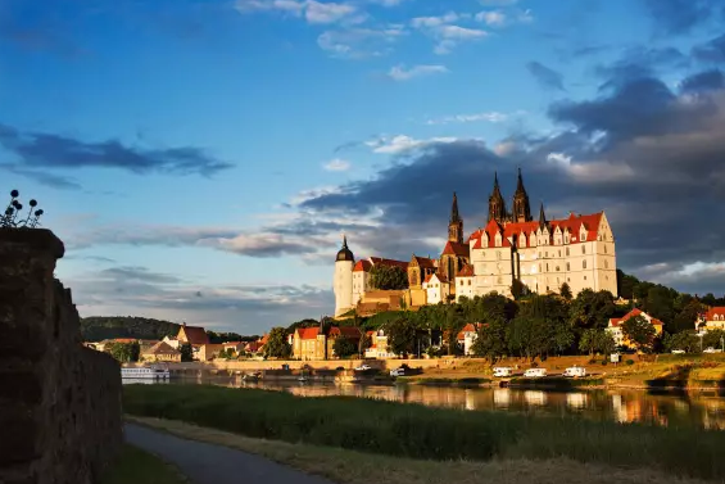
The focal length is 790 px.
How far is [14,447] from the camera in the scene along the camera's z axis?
22.6 ft

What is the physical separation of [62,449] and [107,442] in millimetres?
7111

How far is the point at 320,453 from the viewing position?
18.6 metres

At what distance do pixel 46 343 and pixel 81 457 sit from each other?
3.66 meters

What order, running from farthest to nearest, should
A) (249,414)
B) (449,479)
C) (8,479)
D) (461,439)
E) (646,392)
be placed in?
(646,392)
(249,414)
(461,439)
(449,479)
(8,479)

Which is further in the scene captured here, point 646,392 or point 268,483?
point 646,392

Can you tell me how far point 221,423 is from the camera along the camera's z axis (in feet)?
101

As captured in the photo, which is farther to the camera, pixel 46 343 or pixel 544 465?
pixel 544 465

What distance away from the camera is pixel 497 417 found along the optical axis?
74.6 ft

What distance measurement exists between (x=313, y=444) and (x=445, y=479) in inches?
342

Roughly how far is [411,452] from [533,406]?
32.6m

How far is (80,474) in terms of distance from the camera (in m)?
9.94

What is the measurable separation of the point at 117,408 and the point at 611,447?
11299mm

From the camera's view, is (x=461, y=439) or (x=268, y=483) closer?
(x=268, y=483)

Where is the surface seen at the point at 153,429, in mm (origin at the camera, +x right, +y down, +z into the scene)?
(-7405, 6635, 28009)

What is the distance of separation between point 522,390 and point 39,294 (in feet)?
247

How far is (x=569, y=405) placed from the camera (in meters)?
54.0

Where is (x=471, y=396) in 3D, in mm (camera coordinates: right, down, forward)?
(9731, 13723, 69974)

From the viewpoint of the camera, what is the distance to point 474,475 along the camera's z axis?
1469cm

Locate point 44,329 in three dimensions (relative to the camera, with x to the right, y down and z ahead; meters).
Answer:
(-2.87, 0.79, 7.16)

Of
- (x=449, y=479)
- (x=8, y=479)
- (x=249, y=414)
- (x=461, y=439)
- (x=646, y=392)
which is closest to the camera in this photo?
(x=8, y=479)

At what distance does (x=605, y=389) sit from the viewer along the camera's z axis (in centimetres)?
7593

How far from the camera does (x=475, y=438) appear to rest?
68.8ft
